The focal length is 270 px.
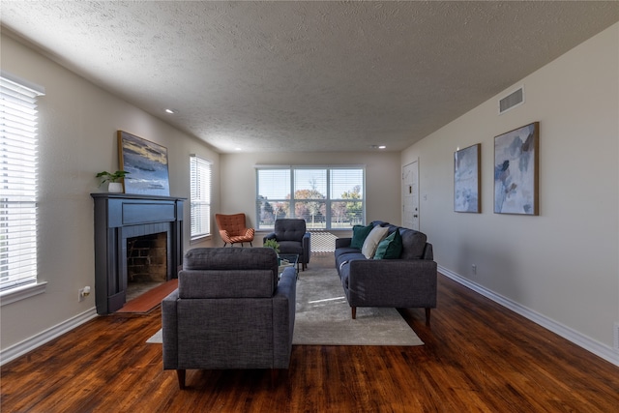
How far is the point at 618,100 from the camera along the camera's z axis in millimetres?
1985

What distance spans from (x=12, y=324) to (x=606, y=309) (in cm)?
456

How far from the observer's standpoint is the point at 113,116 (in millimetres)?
3232

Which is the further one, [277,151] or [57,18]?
[277,151]

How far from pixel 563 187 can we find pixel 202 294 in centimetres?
306

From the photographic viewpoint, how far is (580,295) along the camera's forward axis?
2.28 metres

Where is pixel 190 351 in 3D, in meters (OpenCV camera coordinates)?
(-0.74, 0.90, 1.69)

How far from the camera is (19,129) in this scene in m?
2.21

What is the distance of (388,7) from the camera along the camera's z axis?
1.79 meters

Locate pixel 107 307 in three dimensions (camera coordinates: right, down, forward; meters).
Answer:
(-2.16, 1.08, 2.94)

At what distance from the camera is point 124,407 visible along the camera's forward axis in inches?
62.8

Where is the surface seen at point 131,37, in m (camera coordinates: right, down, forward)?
(-1.36, -1.29, 2.09)

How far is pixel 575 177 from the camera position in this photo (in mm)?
2297

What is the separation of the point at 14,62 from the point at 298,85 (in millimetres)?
2349

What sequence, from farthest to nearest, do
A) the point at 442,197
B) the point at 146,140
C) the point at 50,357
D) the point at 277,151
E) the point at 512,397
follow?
the point at 277,151 → the point at 442,197 → the point at 146,140 → the point at 50,357 → the point at 512,397

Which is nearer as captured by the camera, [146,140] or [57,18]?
[57,18]

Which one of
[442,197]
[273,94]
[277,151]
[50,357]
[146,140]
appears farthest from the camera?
[277,151]

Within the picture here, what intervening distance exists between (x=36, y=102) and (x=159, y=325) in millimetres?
2256

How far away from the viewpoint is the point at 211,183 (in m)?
6.16

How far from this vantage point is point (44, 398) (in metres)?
1.68

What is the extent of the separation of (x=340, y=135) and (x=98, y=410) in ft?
15.3

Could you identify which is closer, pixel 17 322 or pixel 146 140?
pixel 17 322

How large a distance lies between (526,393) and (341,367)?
1147 millimetres
